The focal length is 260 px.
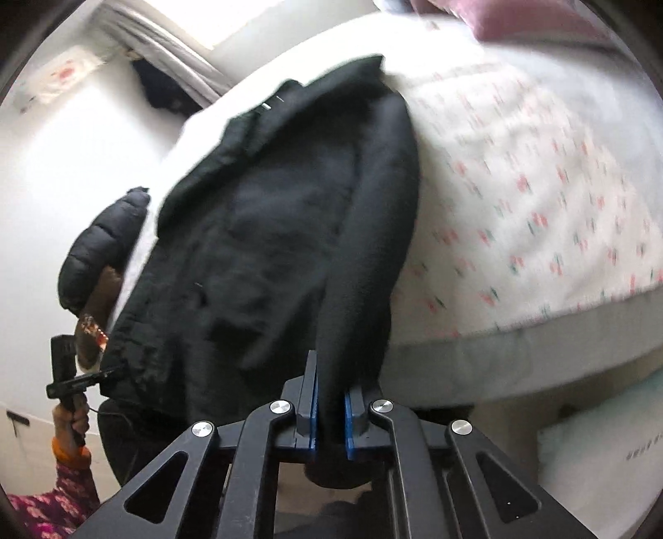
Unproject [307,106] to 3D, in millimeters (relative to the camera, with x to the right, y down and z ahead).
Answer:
(-34, -261, 304)

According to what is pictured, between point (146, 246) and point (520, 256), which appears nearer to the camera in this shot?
point (520, 256)

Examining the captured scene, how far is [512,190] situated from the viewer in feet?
0.550

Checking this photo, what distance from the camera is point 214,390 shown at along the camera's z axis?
0.734ft

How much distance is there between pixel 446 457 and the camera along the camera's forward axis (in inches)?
2.40

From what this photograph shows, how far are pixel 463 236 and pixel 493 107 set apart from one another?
0.200 metres

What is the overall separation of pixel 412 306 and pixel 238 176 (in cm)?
37.8

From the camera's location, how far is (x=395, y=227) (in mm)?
135

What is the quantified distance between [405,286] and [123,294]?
2.809ft

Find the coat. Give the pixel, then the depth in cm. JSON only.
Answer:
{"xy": [256, 248], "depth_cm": 26.8}

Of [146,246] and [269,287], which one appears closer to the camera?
[269,287]

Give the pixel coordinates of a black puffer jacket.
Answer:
(103,248)

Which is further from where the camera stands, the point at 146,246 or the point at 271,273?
the point at 146,246

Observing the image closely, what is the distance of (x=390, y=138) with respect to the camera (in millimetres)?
180

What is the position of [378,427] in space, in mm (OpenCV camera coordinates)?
(16, 47, 76)

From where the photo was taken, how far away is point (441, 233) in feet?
0.625

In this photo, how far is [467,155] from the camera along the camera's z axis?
7.94 inches

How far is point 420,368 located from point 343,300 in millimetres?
95

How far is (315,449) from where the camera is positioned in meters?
0.068
